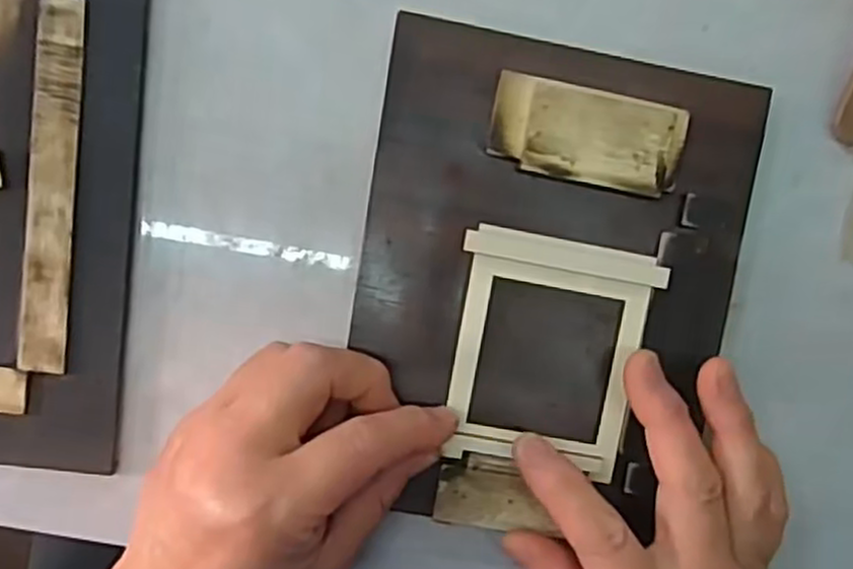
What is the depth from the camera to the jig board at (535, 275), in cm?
30.1
